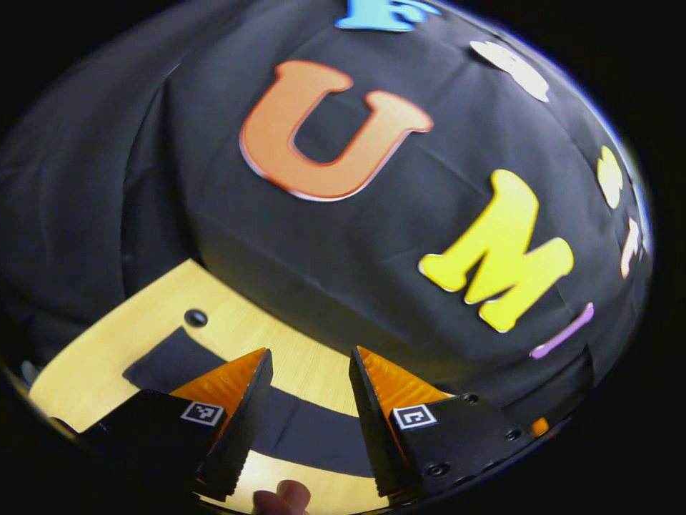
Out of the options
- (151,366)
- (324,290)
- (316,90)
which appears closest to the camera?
(151,366)

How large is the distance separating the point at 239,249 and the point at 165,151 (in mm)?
352

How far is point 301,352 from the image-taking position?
52.6cm

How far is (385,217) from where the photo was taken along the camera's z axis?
40.8 centimetres

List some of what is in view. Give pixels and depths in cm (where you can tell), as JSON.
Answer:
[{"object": "jeans", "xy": [300, 428], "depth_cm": 32.7}, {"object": "tabletop", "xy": [106, 358]}]

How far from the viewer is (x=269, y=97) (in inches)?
13.21

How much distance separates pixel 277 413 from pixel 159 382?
0.235 metres

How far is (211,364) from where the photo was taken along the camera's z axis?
342 millimetres

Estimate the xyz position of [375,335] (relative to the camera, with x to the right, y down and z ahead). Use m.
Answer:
(0.083, 0.215, 0.524)

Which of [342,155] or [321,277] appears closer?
[342,155]

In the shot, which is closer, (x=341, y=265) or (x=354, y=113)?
(x=354, y=113)

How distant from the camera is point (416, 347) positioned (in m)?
0.516

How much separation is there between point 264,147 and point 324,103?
156mm

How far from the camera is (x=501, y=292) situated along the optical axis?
1.326 ft

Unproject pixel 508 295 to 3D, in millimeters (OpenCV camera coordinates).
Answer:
(369, 91, 403)

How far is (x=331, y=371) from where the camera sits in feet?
1.721

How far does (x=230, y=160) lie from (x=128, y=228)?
0.395m

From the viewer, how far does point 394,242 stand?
42.3 cm
